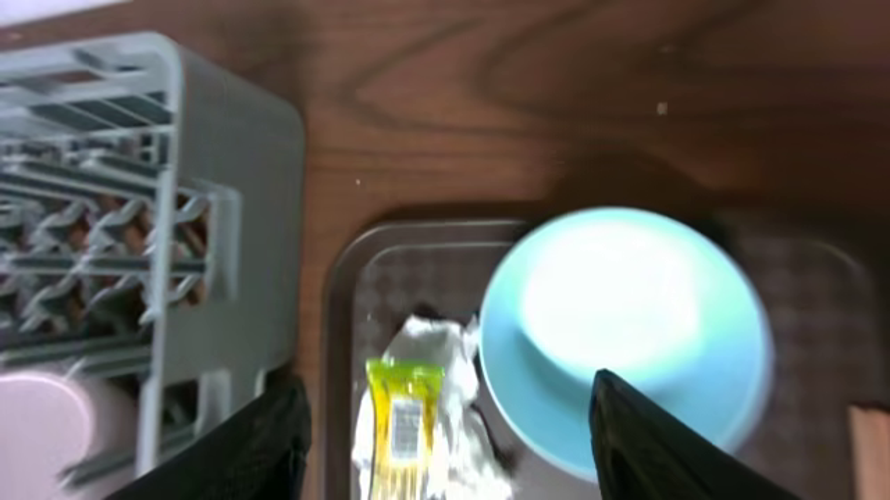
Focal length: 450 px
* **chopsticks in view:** No.
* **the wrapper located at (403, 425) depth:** 23.4 cm.
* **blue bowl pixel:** (627, 327)
